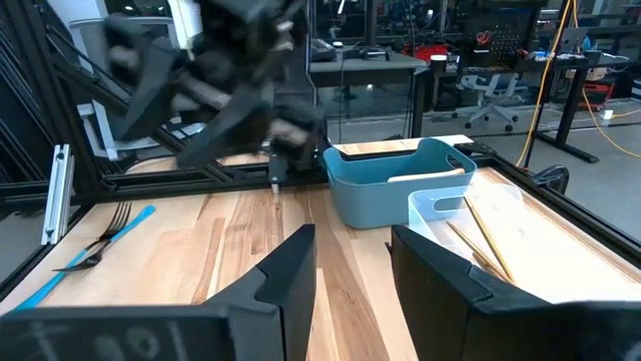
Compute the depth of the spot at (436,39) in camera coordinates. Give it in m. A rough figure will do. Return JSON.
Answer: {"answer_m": 2.39}
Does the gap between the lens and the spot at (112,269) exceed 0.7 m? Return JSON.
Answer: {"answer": false}
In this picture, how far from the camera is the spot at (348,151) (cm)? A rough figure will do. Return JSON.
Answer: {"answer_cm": 70}
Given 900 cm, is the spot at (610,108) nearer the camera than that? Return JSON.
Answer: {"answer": true}
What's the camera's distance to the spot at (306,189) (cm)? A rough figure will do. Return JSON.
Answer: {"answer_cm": 58}
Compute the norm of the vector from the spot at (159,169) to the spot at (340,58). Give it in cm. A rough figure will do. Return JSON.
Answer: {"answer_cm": 62}
